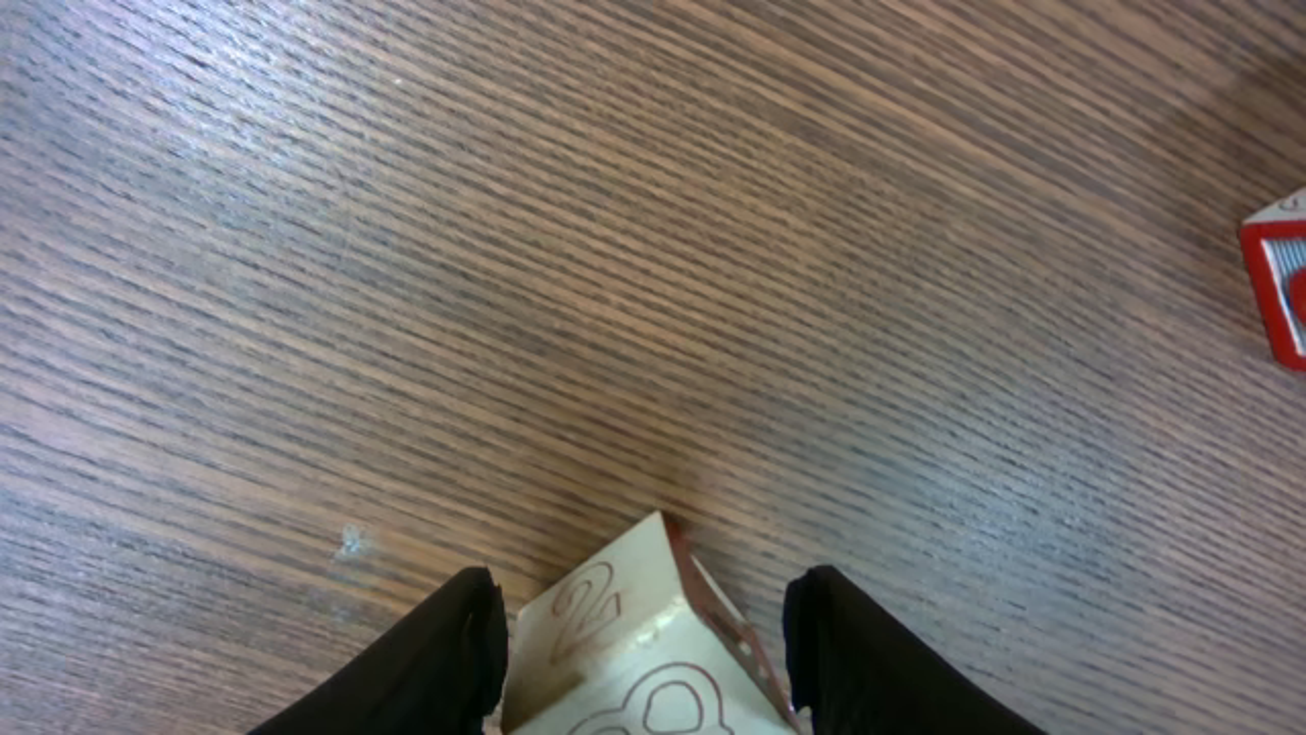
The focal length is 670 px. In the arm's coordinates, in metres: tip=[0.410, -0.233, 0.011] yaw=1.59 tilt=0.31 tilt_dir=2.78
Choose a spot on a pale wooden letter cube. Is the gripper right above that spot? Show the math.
Pale wooden letter cube: pixel (621, 611)
Going straight down, the gripper lands at: (647, 604)
Gap right in the image ≈ -0.004 m
Gap up in the image ≈ 0.001 m
Image right, in the arm's axes = (cos(yaw), sin(yaw)) = (cos(1.59), sin(1.59)) = (-0.019, 1.000)
Image up, in the arm's axes = (-sin(yaw), cos(yaw)) = (-1.000, -0.019)
Move = gap right × image right + gap up × image up = -0.004 × (-0.019, 1.000) + 0.001 × (-1.000, -0.019) = (-0.001, -0.004) m
Target = tip + move = (0.410, -0.233) + (-0.001, -0.004) = (0.409, -0.237) m
Length of the move = √((-0.001)² + (-0.004)²) = 0.004 m
Lined up (within 0.02 m)? 0.004 < 0.02, so yes
